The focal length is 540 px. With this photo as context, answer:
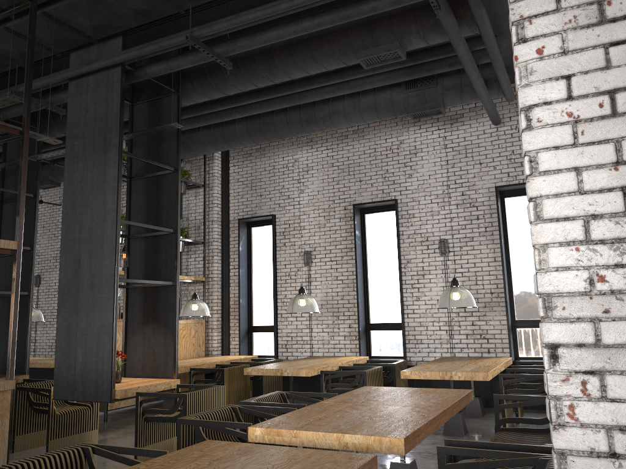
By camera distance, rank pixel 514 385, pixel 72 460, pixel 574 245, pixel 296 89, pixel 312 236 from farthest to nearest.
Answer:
pixel 312 236
pixel 296 89
pixel 514 385
pixel 72 460
pixel 574 245

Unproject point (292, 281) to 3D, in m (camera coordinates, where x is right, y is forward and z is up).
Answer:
(-0.37, 9.92, -1.07)

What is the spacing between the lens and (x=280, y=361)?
923 cm

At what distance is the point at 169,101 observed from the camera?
6.93 metres

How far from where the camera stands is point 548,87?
5.17 feet

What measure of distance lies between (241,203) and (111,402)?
5.75m

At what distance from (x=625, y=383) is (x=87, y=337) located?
534 cm

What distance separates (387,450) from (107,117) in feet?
15.4

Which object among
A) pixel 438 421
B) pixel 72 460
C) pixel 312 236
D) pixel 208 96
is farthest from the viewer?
pixel 312 236

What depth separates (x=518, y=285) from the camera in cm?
847

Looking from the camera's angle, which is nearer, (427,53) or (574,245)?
(574,245)

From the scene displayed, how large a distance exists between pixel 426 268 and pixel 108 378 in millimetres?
5247

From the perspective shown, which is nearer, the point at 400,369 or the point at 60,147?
the point at 400,369

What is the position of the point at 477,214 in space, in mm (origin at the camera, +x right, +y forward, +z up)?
(2615, 8602, 139)

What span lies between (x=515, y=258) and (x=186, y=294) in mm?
5747

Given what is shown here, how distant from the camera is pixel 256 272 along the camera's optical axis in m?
10.7

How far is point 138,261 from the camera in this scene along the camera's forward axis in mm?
6789

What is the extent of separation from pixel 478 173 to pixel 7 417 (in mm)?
7192

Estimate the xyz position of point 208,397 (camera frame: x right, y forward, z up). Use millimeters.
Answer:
(-1059, 5506, -1768)

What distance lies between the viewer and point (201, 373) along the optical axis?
7969 mm

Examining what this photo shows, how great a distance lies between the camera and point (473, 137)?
8.80m

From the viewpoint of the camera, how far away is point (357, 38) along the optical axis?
19.5ft
